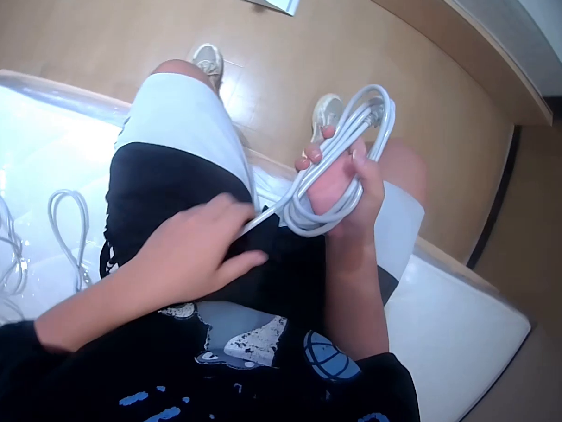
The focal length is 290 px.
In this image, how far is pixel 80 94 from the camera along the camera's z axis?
497mm

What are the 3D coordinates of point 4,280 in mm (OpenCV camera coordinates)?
(-628, 158, 408)

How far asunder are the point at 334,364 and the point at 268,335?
0.289 feet

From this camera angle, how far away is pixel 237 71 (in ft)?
2.820

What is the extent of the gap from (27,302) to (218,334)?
1.757 ft

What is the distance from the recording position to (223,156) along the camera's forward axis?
0.372 meters

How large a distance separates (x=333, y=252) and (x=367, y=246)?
0.044 metres

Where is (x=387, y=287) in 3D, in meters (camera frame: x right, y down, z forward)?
(0.171, 0.115, 0.414)

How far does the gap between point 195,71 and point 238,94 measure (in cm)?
52.0

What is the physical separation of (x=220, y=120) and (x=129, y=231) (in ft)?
0.637

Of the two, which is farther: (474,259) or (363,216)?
(474,259)

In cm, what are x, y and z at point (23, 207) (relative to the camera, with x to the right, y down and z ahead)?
(-49.8, -1.4, 38.9)

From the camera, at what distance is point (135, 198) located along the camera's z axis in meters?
0.307

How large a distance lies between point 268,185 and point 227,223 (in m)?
0.242

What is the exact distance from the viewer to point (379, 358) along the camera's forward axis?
347 mm

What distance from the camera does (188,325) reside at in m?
0.268

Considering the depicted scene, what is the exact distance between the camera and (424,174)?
4.169 feet

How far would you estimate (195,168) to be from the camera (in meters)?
0.343

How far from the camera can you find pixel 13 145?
369 mm
